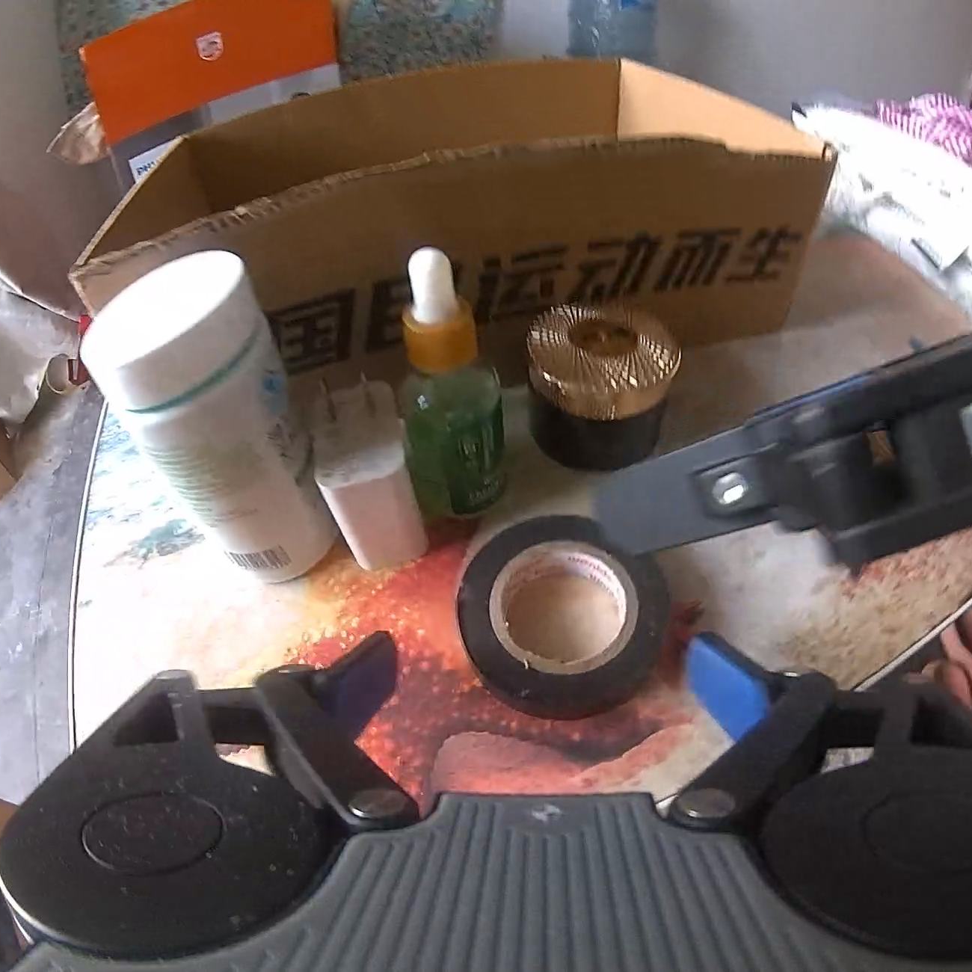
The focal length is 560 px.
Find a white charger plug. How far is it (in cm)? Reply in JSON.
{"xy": [371, 478], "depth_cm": 16.3}
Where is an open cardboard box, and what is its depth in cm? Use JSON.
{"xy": [539, 223], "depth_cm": 18.7}
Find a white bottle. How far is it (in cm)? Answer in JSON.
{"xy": [202, 404], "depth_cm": 12.6}
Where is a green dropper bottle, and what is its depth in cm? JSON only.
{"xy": [449, 418], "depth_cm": 17.1}
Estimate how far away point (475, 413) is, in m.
0.174
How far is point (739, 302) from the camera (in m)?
0.256
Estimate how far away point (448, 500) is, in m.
0.200
